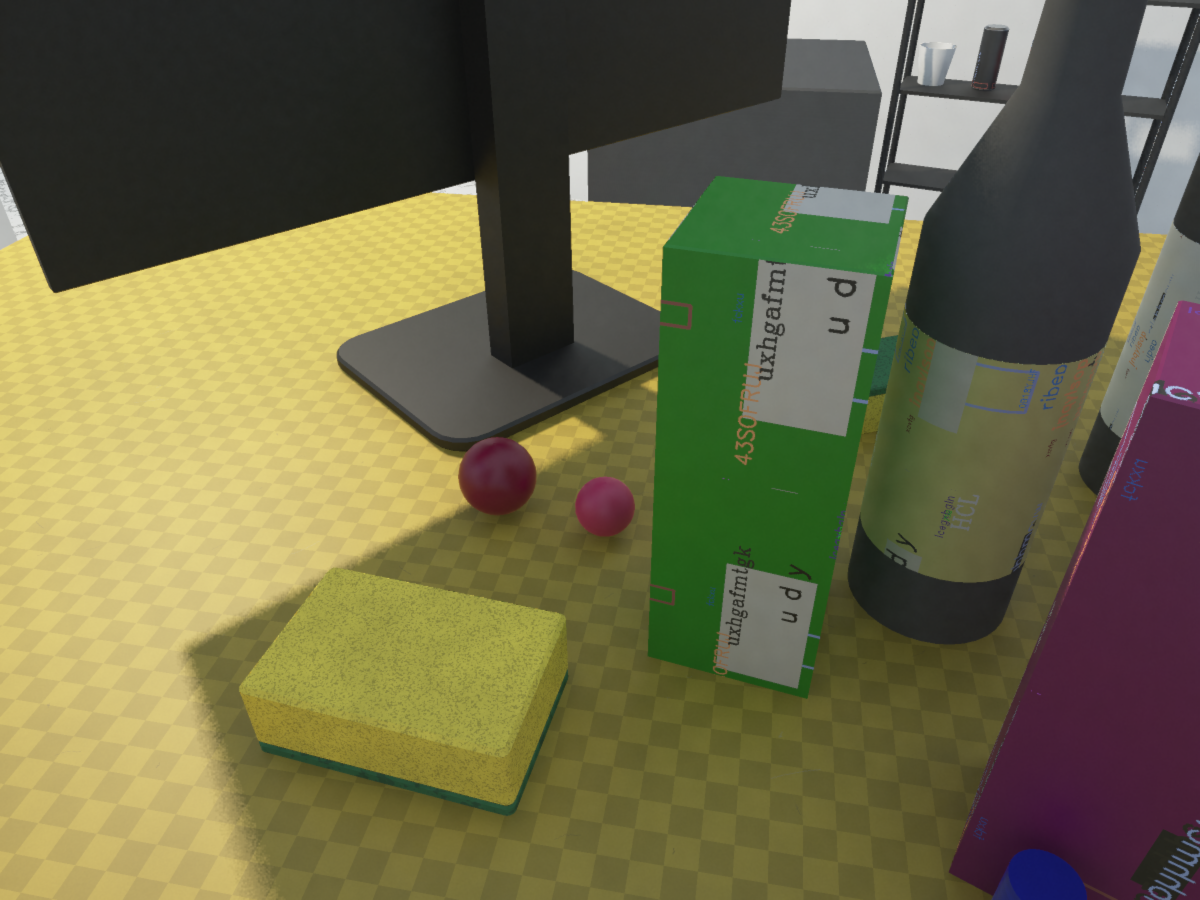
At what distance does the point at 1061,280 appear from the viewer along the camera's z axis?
30.1 cm

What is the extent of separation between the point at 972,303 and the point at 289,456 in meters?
0.39

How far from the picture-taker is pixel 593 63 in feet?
1.85

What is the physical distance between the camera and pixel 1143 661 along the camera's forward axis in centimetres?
23.3

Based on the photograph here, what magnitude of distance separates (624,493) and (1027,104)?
0.821ft

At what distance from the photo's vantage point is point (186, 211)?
438 mm

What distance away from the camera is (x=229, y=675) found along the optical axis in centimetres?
39.6

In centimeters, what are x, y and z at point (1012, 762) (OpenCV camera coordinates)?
(13.0, 9.9, 27.6)

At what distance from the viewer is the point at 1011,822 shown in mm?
289

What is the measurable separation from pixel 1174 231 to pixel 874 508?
206 millimetres

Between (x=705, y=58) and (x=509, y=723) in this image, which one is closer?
(x=509, y=723)

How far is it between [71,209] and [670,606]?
0.33 metres

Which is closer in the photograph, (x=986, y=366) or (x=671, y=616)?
(x=986, y=366)

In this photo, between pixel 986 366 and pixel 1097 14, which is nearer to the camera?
pixel 1097 14

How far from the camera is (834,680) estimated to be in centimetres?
39.2

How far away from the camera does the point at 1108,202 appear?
0.972 ft

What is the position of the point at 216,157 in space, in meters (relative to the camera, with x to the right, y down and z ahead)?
(-0.191, -0.146, 0.436)
